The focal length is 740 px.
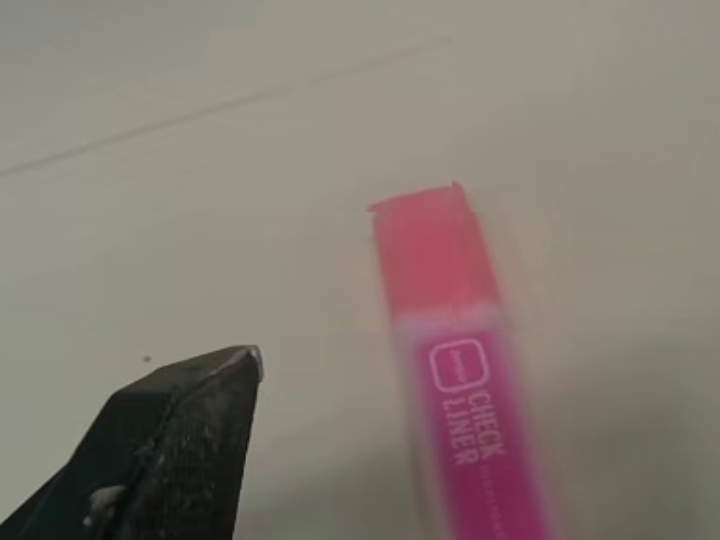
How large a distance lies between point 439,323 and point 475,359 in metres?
0.01

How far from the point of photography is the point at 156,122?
0.23m

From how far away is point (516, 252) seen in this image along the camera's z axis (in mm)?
179

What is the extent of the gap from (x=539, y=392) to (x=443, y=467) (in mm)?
32

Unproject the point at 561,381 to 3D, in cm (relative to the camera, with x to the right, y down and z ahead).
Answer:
(4.4, 2.5, 15.9)

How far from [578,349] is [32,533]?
124mm

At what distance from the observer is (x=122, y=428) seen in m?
0.07

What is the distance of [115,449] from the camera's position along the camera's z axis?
0.07m

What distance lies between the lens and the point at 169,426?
2.92 inches

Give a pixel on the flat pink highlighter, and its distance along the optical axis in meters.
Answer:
(479, 458), 0.139 meters

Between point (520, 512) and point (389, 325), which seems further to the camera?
point (389, 325)

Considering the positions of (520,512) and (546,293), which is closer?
(520,512)

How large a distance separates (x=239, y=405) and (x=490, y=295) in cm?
7.6

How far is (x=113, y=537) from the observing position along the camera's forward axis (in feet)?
0.20

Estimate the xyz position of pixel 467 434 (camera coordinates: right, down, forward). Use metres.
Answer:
(0.021, 0.032, 0.142)

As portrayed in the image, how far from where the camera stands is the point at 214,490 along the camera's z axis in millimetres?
85

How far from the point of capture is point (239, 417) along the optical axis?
0.320ft
